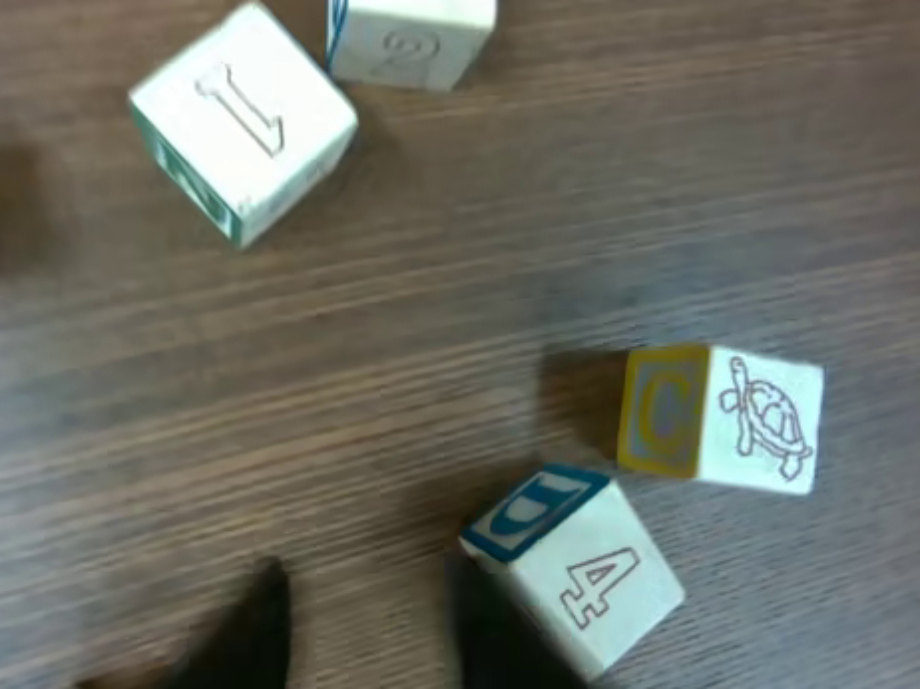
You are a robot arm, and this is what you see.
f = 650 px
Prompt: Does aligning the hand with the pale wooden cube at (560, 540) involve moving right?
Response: yes

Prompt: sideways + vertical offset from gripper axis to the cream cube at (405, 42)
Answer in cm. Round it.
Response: right: 1 cm and up: 7 cm

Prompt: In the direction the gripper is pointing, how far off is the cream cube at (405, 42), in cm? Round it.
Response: 8 cm

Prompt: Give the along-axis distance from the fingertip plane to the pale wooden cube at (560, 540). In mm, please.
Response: 29 mm

